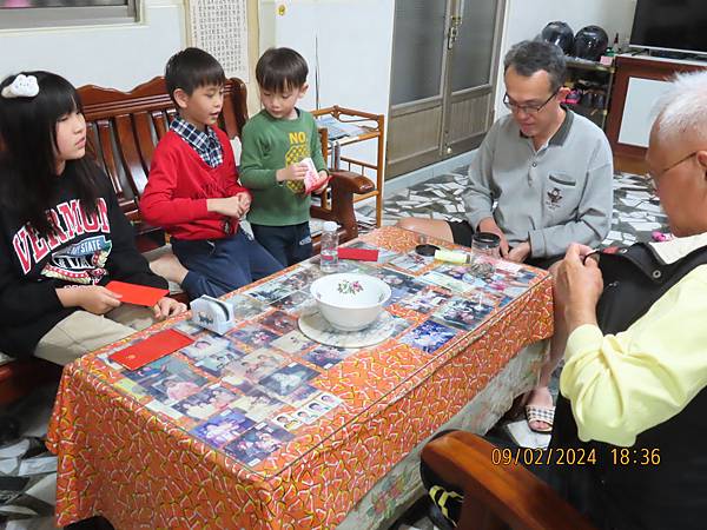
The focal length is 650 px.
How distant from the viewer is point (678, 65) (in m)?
4.71

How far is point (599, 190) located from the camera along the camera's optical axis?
2275 millimetres

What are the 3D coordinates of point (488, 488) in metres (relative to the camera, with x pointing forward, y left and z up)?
(1.03, -0.21, -0.35)

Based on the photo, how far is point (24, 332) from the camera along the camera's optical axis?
1784 millimetres

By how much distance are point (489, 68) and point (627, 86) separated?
1067 millimetres

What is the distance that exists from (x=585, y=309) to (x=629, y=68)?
14.5ft

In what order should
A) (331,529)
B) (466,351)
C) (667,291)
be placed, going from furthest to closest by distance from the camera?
(466,351)
(331,529)
(667,291)

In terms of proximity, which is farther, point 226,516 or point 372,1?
point 372,1

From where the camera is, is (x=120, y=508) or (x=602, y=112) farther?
(x=602, y=112)

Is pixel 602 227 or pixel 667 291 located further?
pixel 602 227

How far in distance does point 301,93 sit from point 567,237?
108 centimetres

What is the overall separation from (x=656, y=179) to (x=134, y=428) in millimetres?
1035

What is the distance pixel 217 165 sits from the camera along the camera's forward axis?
7.45 ft

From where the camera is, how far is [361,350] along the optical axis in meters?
1.46

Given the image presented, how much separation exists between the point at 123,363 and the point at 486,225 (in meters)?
1.48

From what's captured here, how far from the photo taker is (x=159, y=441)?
119cm

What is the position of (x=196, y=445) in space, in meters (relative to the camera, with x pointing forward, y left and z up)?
(1.13, 0.28, -0.32)

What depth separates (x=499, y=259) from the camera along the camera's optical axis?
200cm

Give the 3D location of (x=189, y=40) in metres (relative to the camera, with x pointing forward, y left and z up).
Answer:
(2.82, 0.71, 0.97)

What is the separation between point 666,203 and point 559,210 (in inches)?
51.5

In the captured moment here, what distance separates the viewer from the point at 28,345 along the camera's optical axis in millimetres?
1780

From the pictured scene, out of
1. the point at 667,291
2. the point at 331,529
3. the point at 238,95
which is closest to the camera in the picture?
the point at 667,291

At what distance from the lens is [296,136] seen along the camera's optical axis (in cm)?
240
